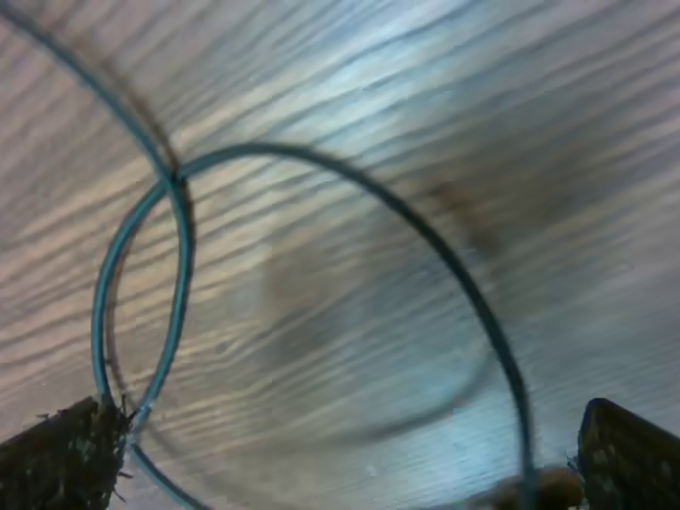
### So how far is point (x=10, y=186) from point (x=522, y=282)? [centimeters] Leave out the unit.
18.7

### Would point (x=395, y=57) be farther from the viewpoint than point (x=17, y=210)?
no

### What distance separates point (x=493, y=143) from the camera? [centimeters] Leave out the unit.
13.4

